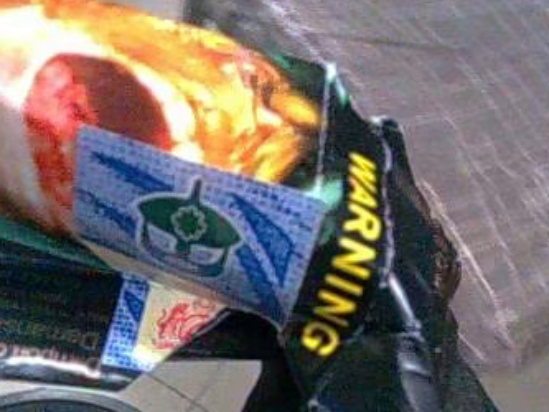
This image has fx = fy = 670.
Input: Is the surface at (444, 144) at a shallower depth than the surface at (91, 371)?
A: No
B: Yes
Output: A
Input: Please report the distance between the lens and the surface at (475, 332).
A: 36.6 cm
B: 54.4 cm
Output: A
Input: Please tell me the depth of the flattened snack wrapper at (96, 198) as seen from the camera.
A: 3.5 cm
B: 6.7 cm
Output: B
Input: Give the depth of the surface at (309, 127) relative to the camera.
A: 4.3 cm
B: 6.5 cm
Output: B
